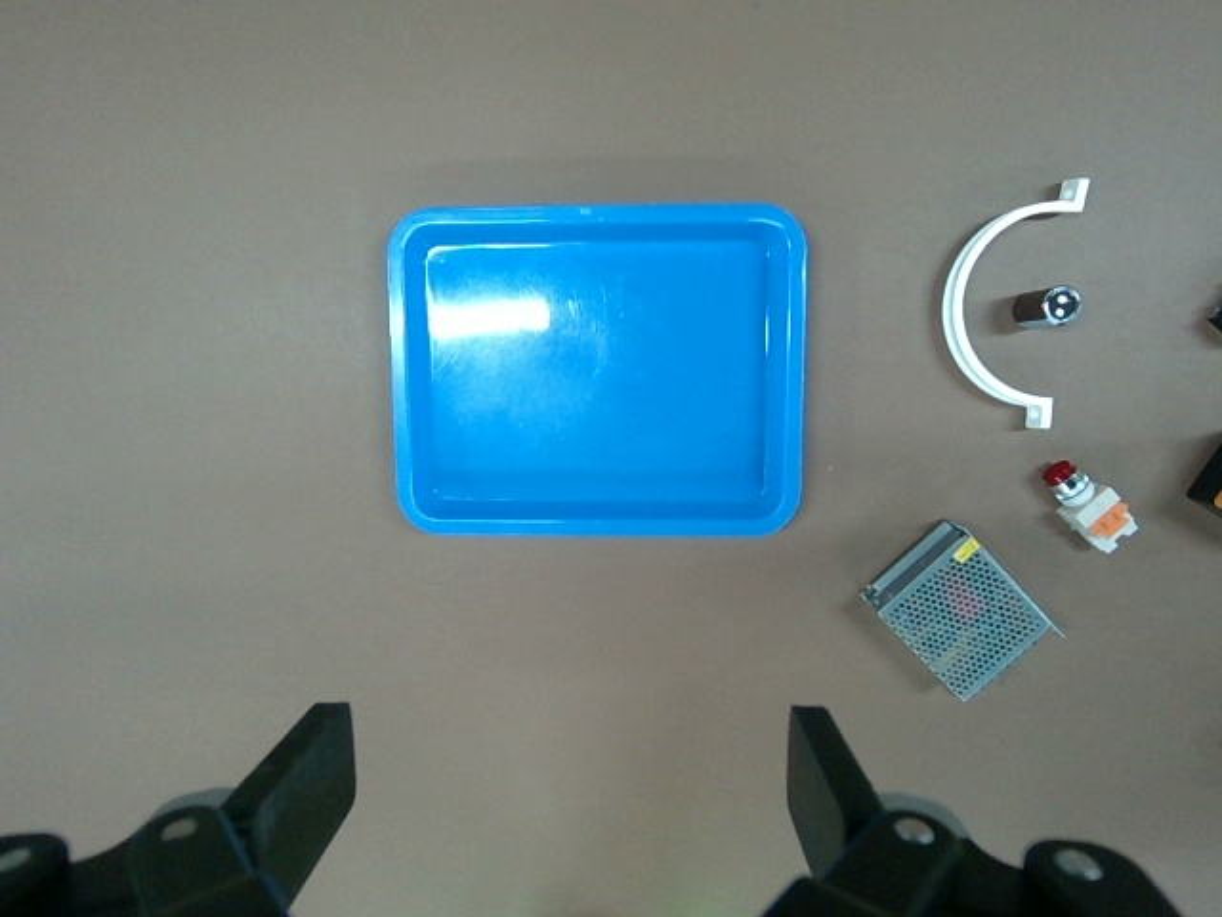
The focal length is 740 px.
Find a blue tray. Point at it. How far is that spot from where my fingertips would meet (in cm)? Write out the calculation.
Where the fingertips would meet: at (570, 746), depth ≈ 16.4 cm
Blue tray: at (596, 362), depth ≈ 62.1 cm
Ahead = object depth - fingertip depth = 62.1 - 16.4 = 45.7 cm
Right of the fingertips ≈ -0.7 cm
Down from the fingertips ≈ -15.0 cm
Straight-line distance = sqrt(ahead^2 + right^2 + down^2) = sqrt(45.7^2 + (-0.7)^2 + (-15.0)^2) = 48.1 cm
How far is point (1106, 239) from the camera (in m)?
0.599
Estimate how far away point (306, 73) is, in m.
0.599
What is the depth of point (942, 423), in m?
0.621
